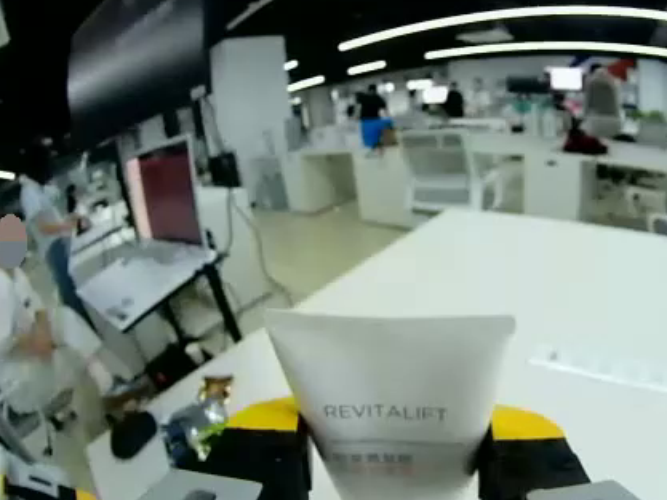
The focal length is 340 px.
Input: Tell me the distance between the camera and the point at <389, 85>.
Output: 4.96 metres
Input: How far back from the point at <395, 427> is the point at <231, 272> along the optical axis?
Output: 2.06 metres
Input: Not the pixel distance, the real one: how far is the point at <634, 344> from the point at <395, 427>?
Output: 0.52 metres
